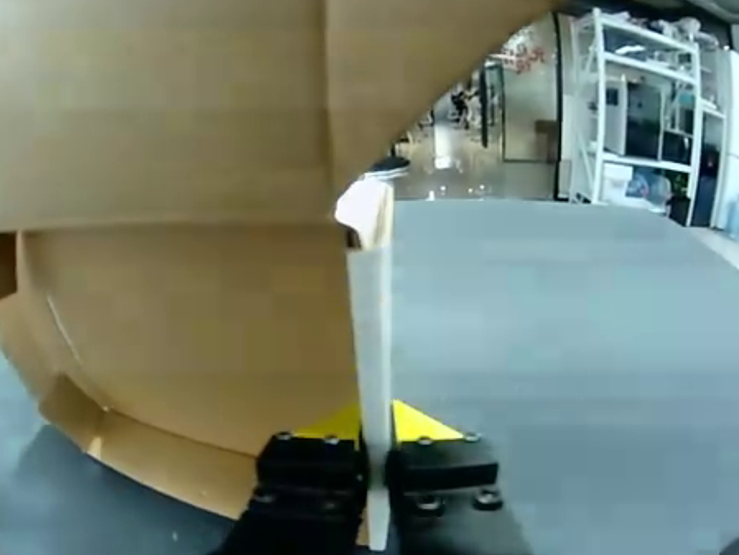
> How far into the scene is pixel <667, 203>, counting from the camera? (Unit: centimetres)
around 217.2 cm
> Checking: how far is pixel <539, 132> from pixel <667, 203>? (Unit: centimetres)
around 156.6 cm
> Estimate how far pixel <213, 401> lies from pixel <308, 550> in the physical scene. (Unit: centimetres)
around 10.5 cm
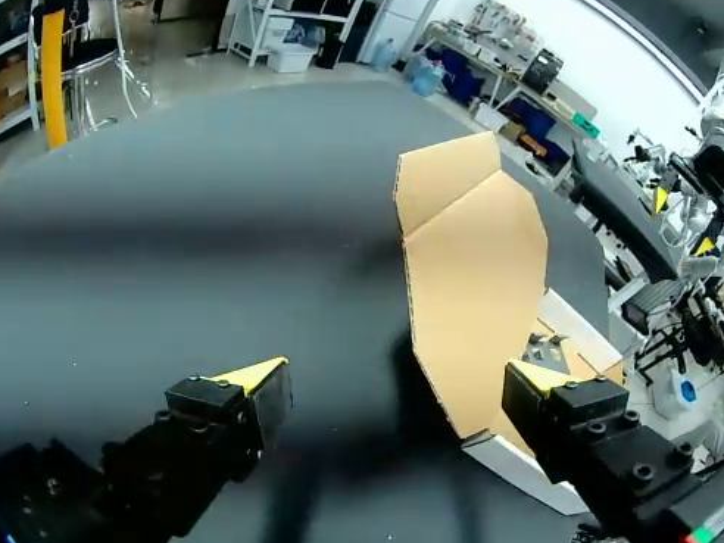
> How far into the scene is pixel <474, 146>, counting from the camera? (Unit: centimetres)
around 20.7 cm
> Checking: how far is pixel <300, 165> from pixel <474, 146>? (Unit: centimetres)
around 20.5 cm
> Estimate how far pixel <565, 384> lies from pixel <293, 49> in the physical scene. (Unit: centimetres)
around 326.4 cm
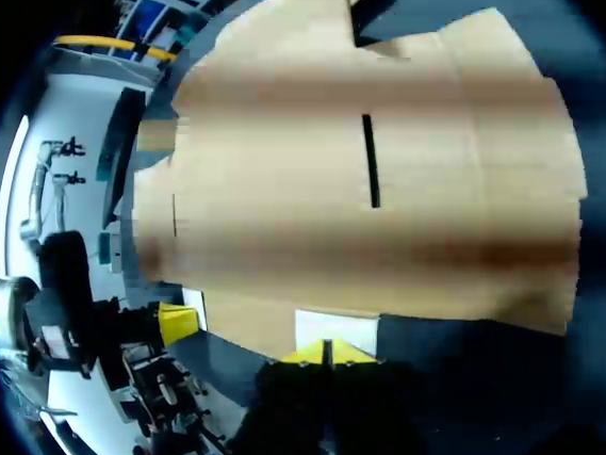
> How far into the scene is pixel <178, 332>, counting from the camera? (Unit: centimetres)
around 15.2 cm
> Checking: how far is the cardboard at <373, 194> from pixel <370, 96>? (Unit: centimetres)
around 5.5 cm
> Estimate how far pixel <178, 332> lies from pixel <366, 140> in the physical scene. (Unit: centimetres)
around 19.5 cm
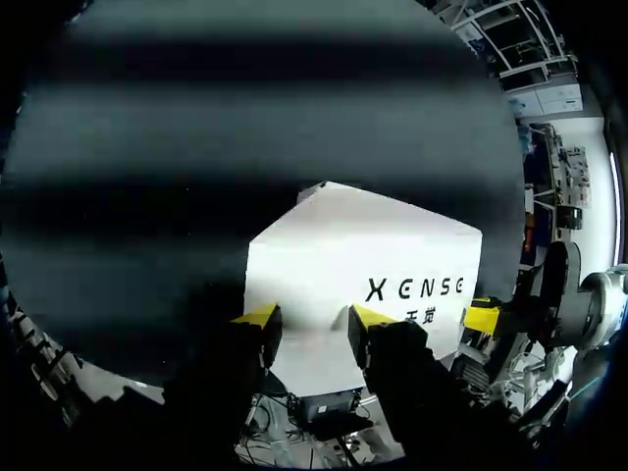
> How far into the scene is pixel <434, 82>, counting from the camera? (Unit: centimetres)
around 19.1 cm
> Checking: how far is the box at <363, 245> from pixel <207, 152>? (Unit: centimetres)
around 11.9 cm
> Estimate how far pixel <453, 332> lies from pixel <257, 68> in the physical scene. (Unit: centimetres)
around 31.4 cm
